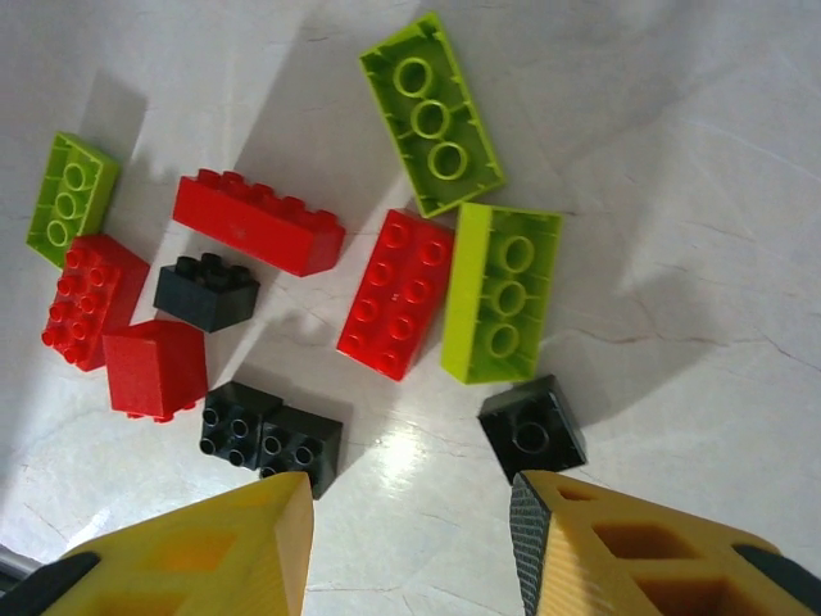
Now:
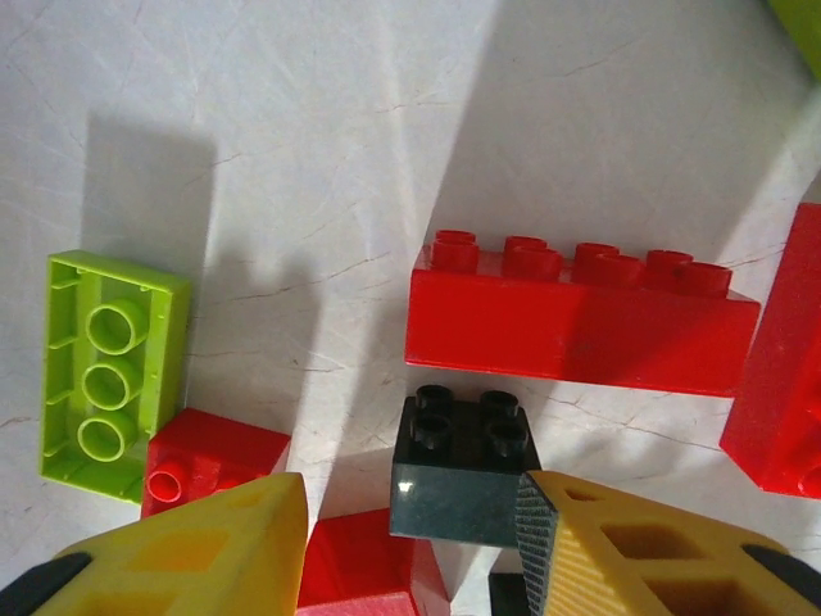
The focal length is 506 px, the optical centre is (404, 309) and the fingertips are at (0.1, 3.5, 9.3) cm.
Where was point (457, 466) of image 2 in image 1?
[186, 278]
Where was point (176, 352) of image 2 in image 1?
[102, 198]
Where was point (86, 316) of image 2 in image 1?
[65, 166]
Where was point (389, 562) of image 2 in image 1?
[158, 329]
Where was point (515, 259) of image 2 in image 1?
[229, 185]
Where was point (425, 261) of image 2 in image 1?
[199, 177]
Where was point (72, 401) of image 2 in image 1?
[52, 211]
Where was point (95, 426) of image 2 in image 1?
[56, 226]
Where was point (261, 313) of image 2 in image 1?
[150, 193]
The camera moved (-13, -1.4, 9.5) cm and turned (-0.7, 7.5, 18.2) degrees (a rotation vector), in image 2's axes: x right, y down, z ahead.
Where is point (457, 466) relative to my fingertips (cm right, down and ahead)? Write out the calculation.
Same point in image 1: (186, 278)
Lens distortion: small
Corrected for the turn = (186, 278) rotated by (0.7, -7.5, -18.2) degrees = (104, 355)
Disparity in x = 104 - 457 = -353 px
Pixels from centre = 104 - 404 = -300 px
Depth = (focal length * move right - pixels from centre * move ahead) / disparity = (506 * (-13) - (-300) * 9.5) / (-353) = (-6578 - (-2850)) / (-353) = -3728 / (-353) = 10.6 cm
Right of the camera = (x - centre x) * depth / focal length = (457 - 404) * 10.6 / 506 = 1.1 cm
Down from the camera = (y - centre y) * depth / focal length = (466 - 309) * 10.6 / 506 = 3.3 cm
Offset = (right, down, depth) - fingertips = (1.1, 3.3, 10.6) - (0.1, 3.5, 9.3) = (1.0, -0.2, 1.3) cm
Between the fingers? maybe
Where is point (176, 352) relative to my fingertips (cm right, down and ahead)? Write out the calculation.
Same point in image 1: (102, 198)
Lens distortion: small
Corrected for the turn = (102, 198) rotated by (0.7, -7.5, -18.2) degrees = (-19, 302)
Disparity in x = -19 - 176 = -195 px
Pixels from centre = -19 - 404 = -423 px
Depth = (focal length * move right - pixels from centre * move ahead) / disparity = (506 * (-13) - (-423) * 9.5) / (-195) = (-6578 - (-4018.5)) / (-195) = -2559.5 / (-195) = 13.1 cm
Right of the camera = (x - centre x) * depth / focal length = (176 - 404) * 13.1 / 506 = -5.9 cm
Down from the camera = (y - centre y) * depth / focal length = (352 - 309) * 13.1 / 506 = 1.1 cm
Offset = (right, down, depth) - fingertips = (-5.9, 1.1, 13.1) - (0.1, 3.5, 9.3) = (-6.0, -2.4, 3.8) cm
Between the fingers? no
